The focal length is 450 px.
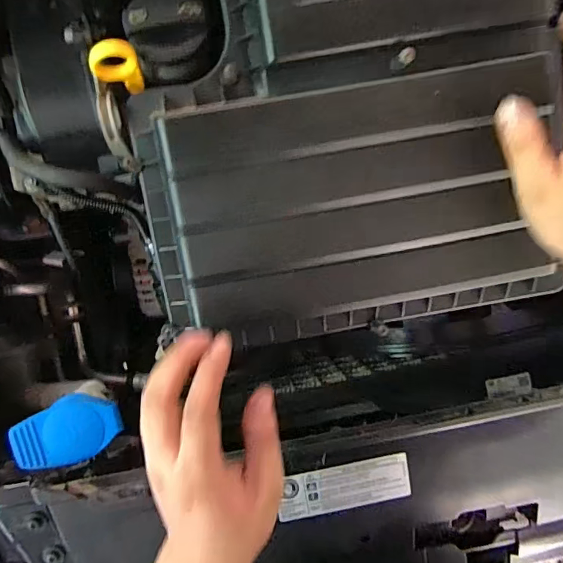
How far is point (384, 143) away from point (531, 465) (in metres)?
0.383

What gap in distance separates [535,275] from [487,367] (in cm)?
20.8

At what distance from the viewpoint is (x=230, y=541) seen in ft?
0.926

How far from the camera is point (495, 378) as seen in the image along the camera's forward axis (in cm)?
56.9

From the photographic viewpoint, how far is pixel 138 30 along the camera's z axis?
317 mm

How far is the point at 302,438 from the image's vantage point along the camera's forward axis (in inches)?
17.63

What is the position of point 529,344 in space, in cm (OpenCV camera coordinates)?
(29.9, 7.5, 56.6)

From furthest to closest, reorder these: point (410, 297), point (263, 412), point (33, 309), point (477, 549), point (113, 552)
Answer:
point (33, 309) → point (477, 549) → point (113, 552) → point (410, 297) → point (263, 412)

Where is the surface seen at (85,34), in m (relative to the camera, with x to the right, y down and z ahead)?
(-0.149, -0.188, 0.322)

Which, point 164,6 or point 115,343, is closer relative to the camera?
point 164,6

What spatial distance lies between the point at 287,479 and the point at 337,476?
0.049 m

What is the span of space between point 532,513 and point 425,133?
424mm

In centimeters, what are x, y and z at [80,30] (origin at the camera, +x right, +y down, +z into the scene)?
(-15.3, -19.1, 32.1)

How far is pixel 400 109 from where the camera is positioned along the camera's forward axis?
33.5 centimetres

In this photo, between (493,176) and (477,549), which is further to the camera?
(477,549)

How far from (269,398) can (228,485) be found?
56mm

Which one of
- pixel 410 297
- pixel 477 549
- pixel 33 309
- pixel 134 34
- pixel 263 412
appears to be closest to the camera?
pixel 263 412

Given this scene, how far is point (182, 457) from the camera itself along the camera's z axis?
0.265 m

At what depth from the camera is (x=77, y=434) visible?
0.431 m

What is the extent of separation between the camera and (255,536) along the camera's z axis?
289mm

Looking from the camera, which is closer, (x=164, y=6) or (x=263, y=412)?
(x=263, y=412)

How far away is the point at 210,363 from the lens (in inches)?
10.76

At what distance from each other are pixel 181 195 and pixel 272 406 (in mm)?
166
